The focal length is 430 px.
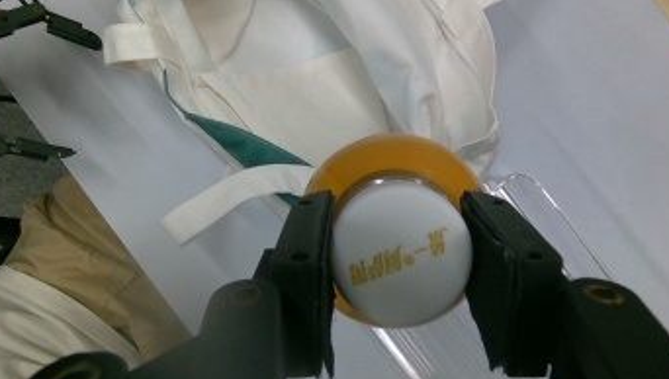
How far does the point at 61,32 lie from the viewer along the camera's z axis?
1.159 feet

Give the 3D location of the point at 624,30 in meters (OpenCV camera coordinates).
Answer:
(0.245, -0.135, 0.345)

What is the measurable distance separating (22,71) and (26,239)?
20.4 cm

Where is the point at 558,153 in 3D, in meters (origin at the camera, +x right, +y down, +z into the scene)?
(0.192, -0.031, 0.353)

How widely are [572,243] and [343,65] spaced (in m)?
0.249

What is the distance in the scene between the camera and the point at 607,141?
13.71 inches

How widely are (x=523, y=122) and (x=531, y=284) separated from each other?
12.65 inches

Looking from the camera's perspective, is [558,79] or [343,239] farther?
[558,79]

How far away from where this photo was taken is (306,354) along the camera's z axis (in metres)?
0.077

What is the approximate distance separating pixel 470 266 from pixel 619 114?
344 mm

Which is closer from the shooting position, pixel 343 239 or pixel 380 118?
pixel 343 239

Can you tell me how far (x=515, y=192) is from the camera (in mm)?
356

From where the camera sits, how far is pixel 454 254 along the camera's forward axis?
86 millimetres

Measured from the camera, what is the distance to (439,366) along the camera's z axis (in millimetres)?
367

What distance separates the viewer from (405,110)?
28.6 centimetres

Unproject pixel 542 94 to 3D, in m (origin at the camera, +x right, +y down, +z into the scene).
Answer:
(0.178, -0.081, 0.354)

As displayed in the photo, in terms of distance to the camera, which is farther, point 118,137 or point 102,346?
point 102,346

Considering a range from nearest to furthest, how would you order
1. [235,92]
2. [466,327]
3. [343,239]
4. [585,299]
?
1. [585,299]
2. [343,239]
3. [235,92]
4. [466,327]

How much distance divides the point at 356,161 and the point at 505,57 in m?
0.300

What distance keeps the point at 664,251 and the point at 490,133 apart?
0.734 feet

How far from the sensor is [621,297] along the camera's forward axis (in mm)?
64

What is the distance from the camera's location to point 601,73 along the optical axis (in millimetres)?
348

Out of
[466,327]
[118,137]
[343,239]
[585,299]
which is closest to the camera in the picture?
[585,299]
